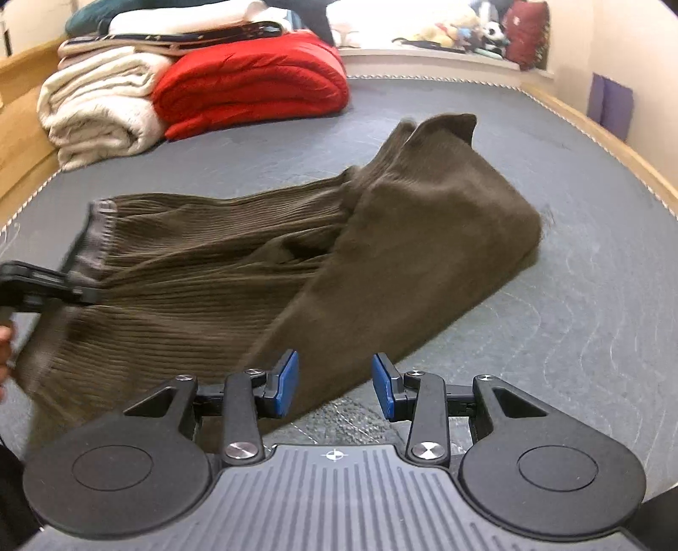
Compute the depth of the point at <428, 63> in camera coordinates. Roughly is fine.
45 inches

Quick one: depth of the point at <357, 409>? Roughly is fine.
10 inches

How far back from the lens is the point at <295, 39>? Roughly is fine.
30 inches

